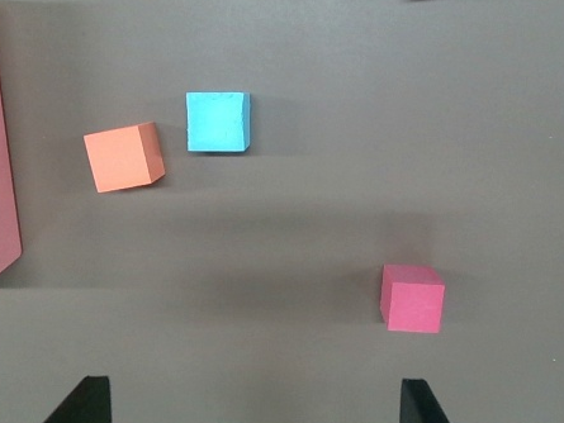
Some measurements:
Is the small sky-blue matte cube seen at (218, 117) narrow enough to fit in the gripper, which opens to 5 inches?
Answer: yes
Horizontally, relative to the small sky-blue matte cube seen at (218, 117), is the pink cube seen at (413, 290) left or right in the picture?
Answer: right
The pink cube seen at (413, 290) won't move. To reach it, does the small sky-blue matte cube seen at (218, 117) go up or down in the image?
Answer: down
